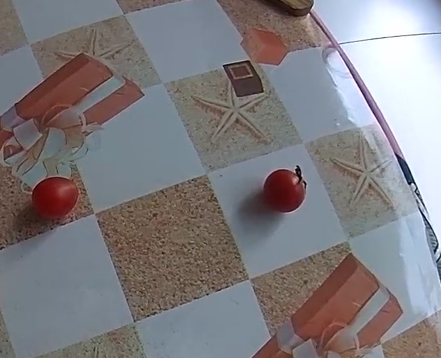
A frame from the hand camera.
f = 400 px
Q1. How far off is the surface at (411,353) from the surface at (49,348)?
A1. ~0.219 metres.

Q2. Any idea how far the surface at (225,128) is from the surface at (329,61)?
A2. ~0.102 metres.

Q3. Compared with the surface at (329,61), is the surface at (49,348) closer to the camera? Reply YES or NO.
A3. YES.

Q4. Camera-to-surface at (204,318) range?
A4. ~0.204 metres.

Q5. Is the surface at (225,128) in excess of 0.14 metres from the lens? Reply YES or NO.
A5. YES.

Q6. What distance separates the surface at (411,353) from the camera?
A6. ~0.219 metres.

Q7. Camera distance of the surface at (103,188)?
A7. ~0.217 metres.

